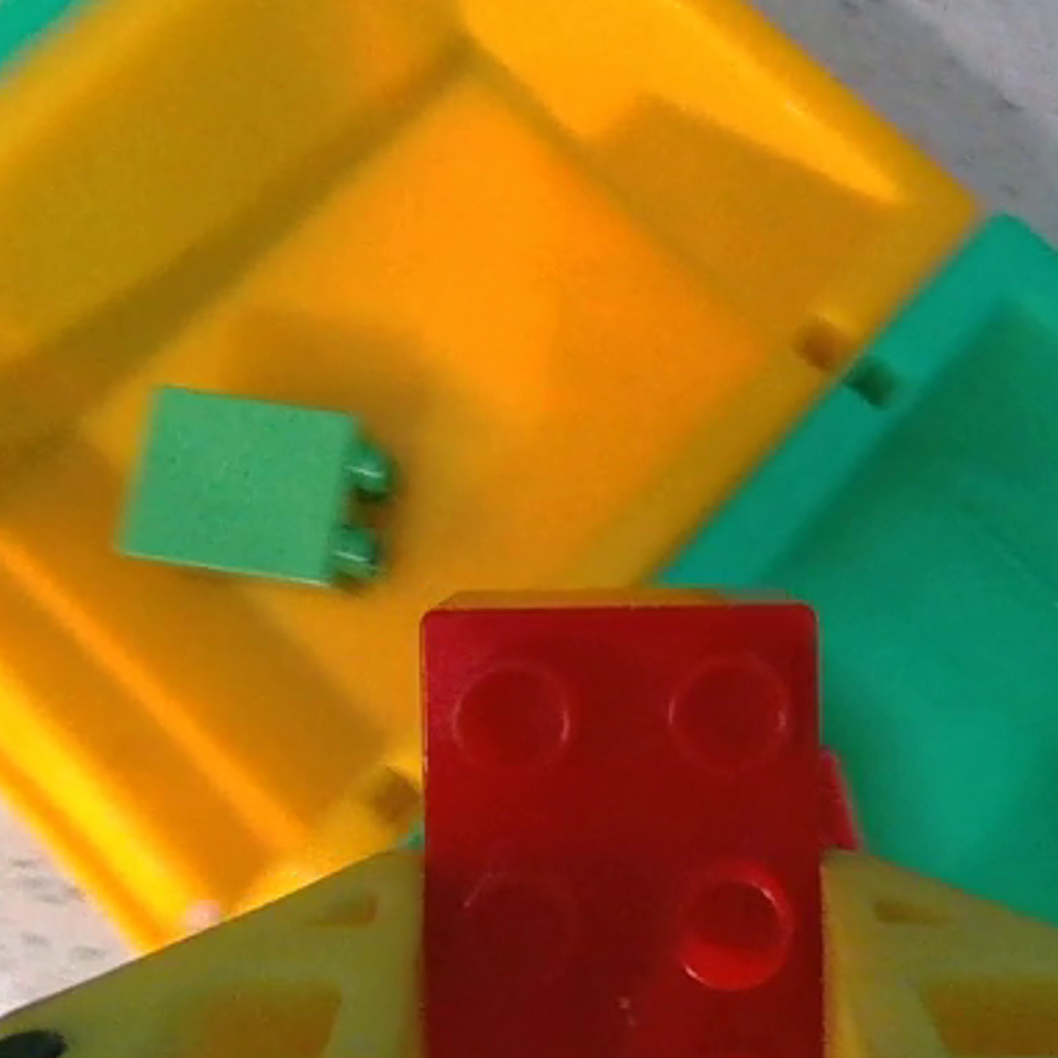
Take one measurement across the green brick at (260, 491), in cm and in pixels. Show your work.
Actual size ≈ 3.1 cm
Edges: (247, 575), (274, 404)
Apparent size = √((274 − 247)² + (575 − 404)²) = 173 px
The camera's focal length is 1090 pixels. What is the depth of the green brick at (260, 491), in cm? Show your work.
Depth = focal length × actual size / apparent size = 1090 × 3.1 / 173 = 19.5 cm
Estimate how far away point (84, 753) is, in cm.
18.1
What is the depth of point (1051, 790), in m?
0.226
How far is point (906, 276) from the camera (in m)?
0.165
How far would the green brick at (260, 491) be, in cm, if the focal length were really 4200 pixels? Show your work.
Depth = focal length × actual size / apparent size = 4200 × 3.1 / 173 = 75.3 cm
